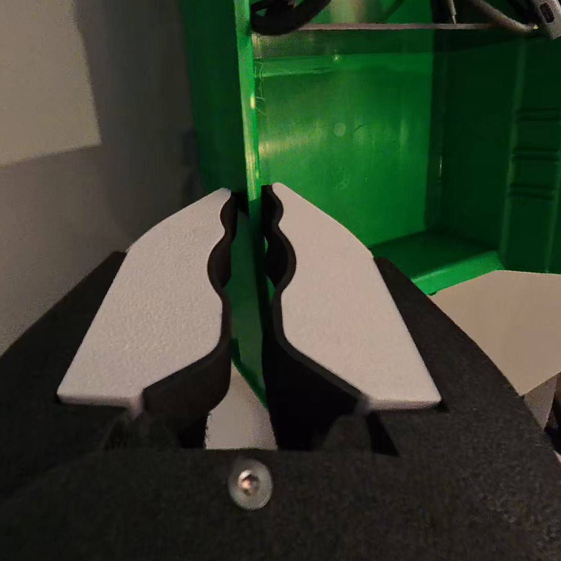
depth of the green bin at (390, 135) (centimetres): 24
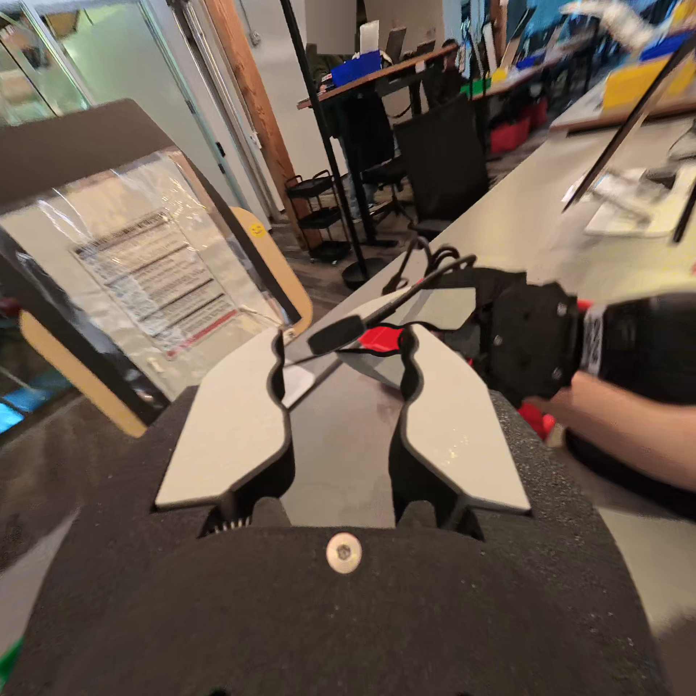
depth of the pale table at (527, 233) (centimetres): 88
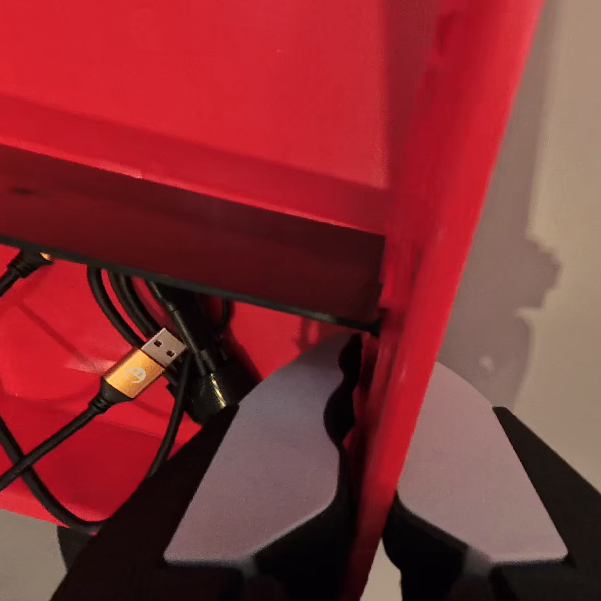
depth of the red bin at (202, 33) (centimetres): 14
